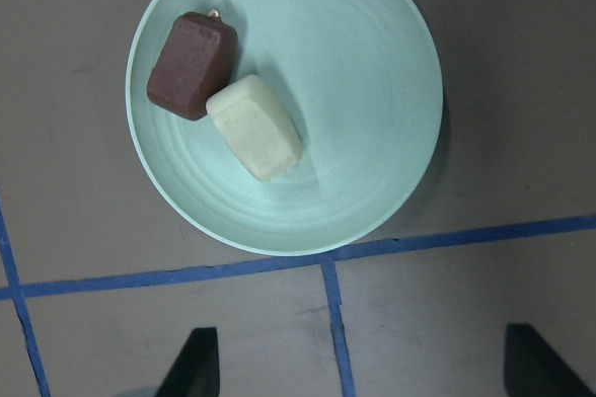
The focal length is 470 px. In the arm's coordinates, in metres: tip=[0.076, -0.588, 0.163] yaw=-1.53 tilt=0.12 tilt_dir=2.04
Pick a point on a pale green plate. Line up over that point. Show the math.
Pale green plate: at (329, 27)
Going straight down, the gripper lands at: (366, 223)
Error right in the image ≈ -0.024 m
Error up in the image ≈ 0.125 m
Image right, in the arm's axes = (cos(yaw), sin(yaw)) = (cos(-1.53), sin(-1.53)) = (0.041, -0.999)
Image up, in the arm's axes = (-sin(yaw), cos(yaw)) = (0.999, 0.041)
Move = error right × image right + error up × image up = -0.024 × (0.041, -0.999) + 0.125 × (0.999, 0.041) = (0.124, 0.029) m
Target = tip + move = (0.076, -0.588) + (0.124, 0.029) = (0.200, -0.559) m
Length of the move = √(0.124² + 0.029²) = 0.127 m
Lined up already (within 0.02 m)? 0.127 ≥ 0.02, so no
